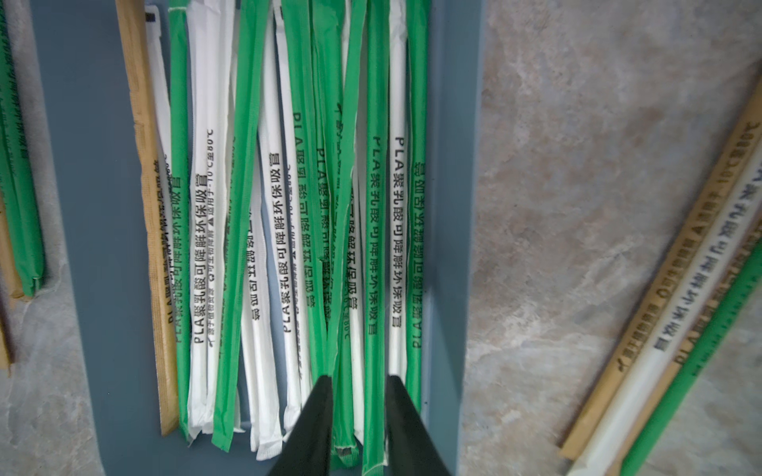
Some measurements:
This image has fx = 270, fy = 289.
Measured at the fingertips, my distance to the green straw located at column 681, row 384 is 15 centimeters.
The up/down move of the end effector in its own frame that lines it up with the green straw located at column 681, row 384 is 3 centimeters down.
